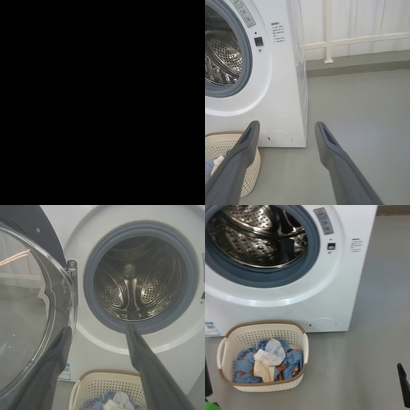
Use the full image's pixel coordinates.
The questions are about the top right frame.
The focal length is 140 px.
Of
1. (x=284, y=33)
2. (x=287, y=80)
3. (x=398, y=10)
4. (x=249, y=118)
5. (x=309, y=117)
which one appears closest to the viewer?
(x=284, y=33)

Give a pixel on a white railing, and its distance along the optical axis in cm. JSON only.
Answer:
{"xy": [371, 38], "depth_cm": 107.9}

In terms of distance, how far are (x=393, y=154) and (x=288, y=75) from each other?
47.3 centimetres

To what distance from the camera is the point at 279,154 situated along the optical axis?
57.8 centimetres

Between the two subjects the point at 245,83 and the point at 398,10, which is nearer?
the point at 245,83

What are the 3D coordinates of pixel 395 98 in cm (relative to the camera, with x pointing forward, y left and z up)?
(82.6, -46.6, 1.9)

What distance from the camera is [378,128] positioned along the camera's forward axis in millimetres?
662

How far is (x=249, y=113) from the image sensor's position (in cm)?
47.2

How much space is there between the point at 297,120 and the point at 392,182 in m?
0.35

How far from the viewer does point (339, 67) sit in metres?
1.09

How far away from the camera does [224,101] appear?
468mm

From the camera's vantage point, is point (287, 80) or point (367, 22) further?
point (367, 22)

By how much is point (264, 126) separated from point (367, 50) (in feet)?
3.59

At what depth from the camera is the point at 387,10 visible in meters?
1.01

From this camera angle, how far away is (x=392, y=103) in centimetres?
79.6

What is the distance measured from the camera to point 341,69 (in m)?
1.09

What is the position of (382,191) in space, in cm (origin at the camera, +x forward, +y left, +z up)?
(45.3, -22.4, -26.7)

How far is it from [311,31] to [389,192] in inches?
40.03
